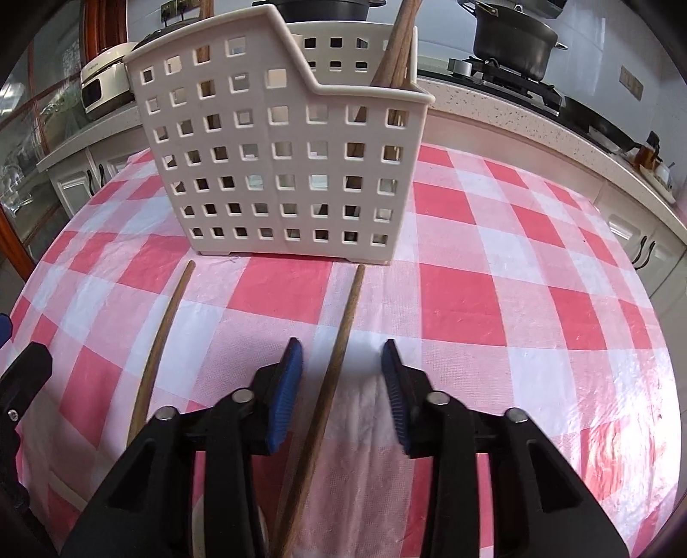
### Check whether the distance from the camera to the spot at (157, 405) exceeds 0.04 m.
yes

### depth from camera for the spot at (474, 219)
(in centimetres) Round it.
21 cm

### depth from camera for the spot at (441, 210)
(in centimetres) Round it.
22 cm

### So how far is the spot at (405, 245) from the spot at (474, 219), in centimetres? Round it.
8 cm

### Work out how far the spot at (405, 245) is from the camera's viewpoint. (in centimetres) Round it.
19 cm

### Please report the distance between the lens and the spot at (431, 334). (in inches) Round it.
6 in

